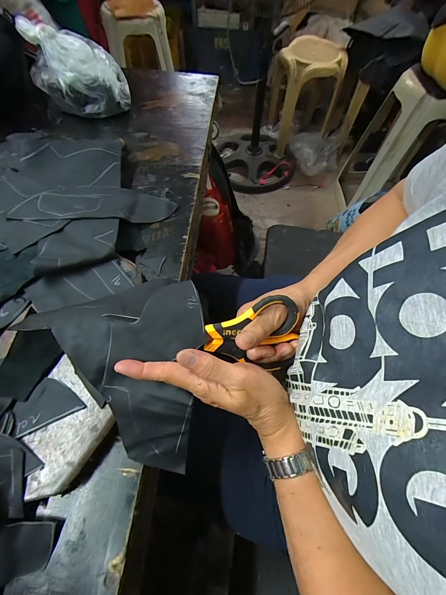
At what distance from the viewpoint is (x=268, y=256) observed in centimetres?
64.8

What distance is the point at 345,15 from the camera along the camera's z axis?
54.47 inches

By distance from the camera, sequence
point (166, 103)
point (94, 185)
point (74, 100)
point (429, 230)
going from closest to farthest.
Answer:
1. point (429, 230)
2. point (94, 185)
3. point (74, 100)
4. point (166, 103)

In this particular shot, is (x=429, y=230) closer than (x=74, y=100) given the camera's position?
Yes

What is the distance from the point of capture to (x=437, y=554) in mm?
124

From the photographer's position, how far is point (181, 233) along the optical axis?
39.6 cm

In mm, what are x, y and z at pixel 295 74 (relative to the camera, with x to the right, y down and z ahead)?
(332, -1019, 1222)

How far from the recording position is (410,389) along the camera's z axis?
15.6 centimetres

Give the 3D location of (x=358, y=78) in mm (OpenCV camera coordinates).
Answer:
(610, -983, 1199)

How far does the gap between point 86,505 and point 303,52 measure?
170.8cm

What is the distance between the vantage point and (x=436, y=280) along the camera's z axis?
163 mm

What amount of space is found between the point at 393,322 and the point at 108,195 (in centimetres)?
39.0

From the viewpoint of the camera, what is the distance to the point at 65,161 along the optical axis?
1.315 feet

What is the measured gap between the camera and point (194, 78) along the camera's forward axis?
0.597 meters

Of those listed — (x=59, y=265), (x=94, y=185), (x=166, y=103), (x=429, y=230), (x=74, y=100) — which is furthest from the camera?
(x=166, y=103)

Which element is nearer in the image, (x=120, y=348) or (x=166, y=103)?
(x=120, y=348)

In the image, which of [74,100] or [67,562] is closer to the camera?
[67,562]

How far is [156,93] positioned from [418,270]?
2.094 feet

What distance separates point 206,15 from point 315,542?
247.9 cm

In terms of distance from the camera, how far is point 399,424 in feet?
0.494

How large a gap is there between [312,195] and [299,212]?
126 millimetres

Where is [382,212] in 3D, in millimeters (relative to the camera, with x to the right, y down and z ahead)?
(199, -106, 333)

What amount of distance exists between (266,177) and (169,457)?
149.6 cm
